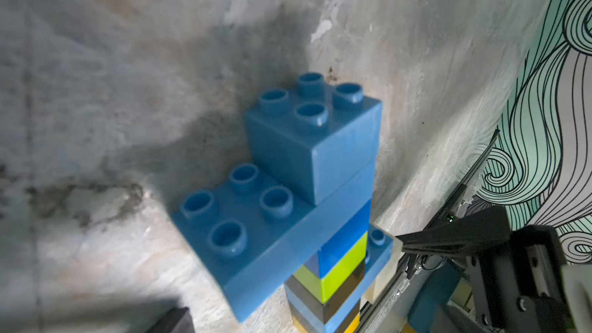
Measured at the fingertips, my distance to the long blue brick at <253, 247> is 4.5 centimeters.
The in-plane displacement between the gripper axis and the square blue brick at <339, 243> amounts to 1.1 centimeters to the right and 1.9 centimeters up.
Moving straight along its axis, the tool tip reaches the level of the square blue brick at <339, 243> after 1.6 centimeters.
